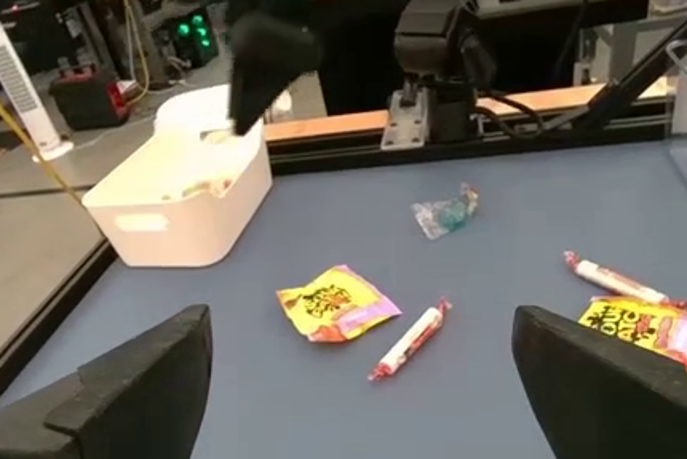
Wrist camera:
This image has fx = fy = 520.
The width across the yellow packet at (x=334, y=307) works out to seven centimetres.
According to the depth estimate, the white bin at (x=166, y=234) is forty-nine centimetres from the camera.
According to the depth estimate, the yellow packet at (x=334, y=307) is forty-one centimetres from the camera.
